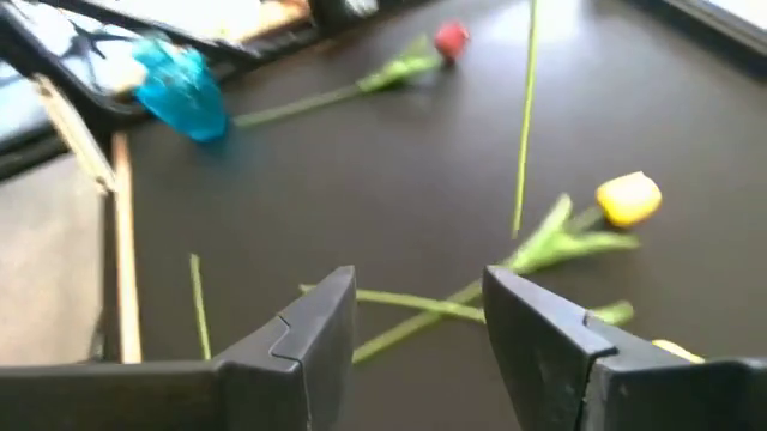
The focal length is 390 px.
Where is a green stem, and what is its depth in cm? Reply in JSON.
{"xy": [246, 120], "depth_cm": 52.5}
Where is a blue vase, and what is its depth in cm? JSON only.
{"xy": [180, 93], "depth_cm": 45.1}
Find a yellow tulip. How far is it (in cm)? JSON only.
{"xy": [629, 193], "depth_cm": 33.9}
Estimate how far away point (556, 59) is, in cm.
48.6
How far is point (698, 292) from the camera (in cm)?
31.7
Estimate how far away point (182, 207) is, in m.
0.46
